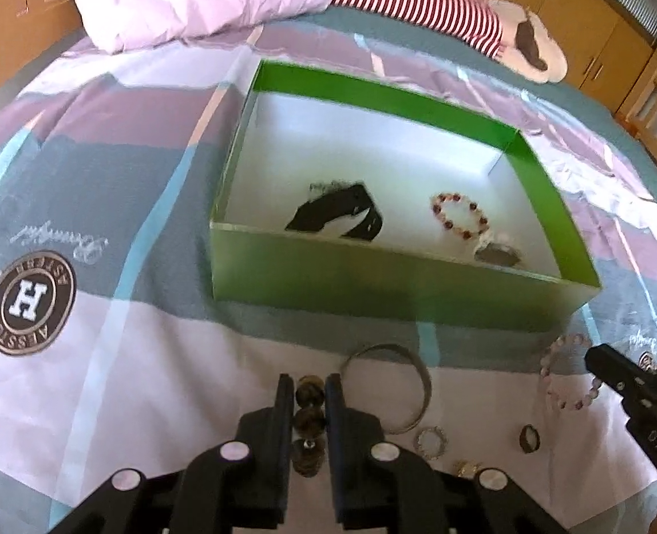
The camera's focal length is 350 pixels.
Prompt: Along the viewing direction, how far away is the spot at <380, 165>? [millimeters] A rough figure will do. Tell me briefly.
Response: About 331 mm from the camera.

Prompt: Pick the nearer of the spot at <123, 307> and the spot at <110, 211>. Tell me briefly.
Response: The closer one is the spot at <123, 307>.

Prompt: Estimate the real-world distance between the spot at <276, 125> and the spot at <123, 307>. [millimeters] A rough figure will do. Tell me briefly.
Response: About 224 mm apart.

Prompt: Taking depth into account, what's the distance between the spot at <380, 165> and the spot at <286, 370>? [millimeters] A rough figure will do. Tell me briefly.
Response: Estimated: 221 mm.

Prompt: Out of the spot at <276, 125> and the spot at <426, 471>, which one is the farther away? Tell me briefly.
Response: The spot at <276, 125>, by depth.

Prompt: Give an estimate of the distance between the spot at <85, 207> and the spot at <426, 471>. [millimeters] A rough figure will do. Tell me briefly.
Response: It's about 285 mm.

